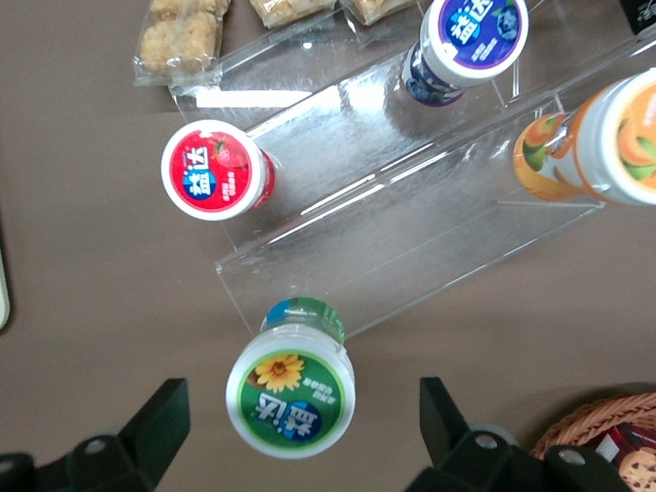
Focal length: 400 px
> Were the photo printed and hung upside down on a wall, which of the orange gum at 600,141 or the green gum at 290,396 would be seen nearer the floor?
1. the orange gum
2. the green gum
1.
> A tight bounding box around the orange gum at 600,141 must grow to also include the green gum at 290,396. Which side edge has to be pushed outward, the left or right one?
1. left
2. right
1.
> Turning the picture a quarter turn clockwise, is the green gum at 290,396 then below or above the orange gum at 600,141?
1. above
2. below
1.
